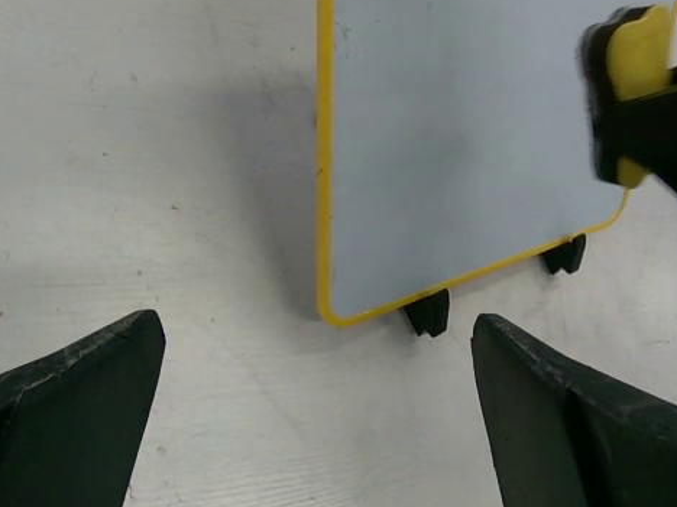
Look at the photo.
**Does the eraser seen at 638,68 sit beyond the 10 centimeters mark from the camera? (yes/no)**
yes

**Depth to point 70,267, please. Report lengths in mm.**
It's 290 millimeters away.

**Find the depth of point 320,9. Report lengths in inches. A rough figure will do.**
It's about 10 inches away.

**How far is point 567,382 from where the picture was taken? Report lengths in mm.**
Estimated at 95 millimeters.

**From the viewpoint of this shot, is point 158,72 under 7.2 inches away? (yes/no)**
no

